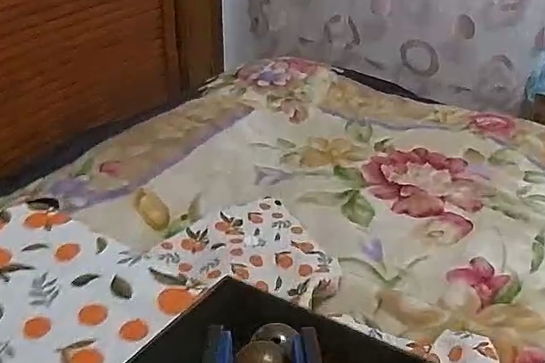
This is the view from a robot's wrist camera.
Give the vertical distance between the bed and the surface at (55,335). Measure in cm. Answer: roughly 0.0 cm
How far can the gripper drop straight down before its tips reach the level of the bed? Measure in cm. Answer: roughly 15.3 cm
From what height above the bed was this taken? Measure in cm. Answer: roughly 25.7 cm
